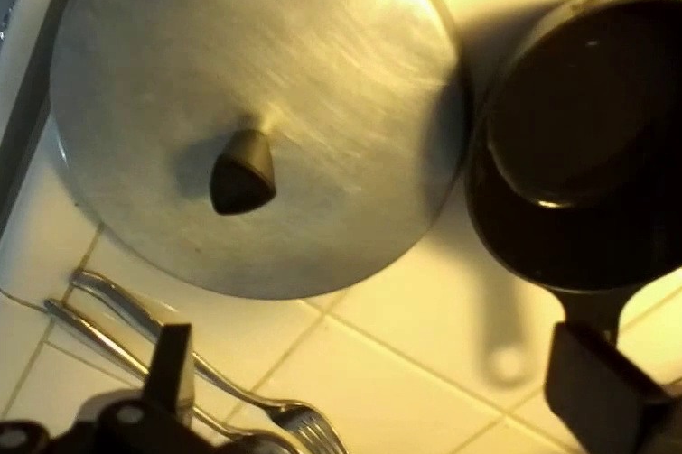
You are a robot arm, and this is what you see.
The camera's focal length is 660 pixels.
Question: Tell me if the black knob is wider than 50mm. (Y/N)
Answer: N

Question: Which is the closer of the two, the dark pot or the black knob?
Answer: the black knob

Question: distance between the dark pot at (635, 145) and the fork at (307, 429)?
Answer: around 212mm

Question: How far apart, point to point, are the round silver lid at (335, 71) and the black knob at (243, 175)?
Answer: around 49mm

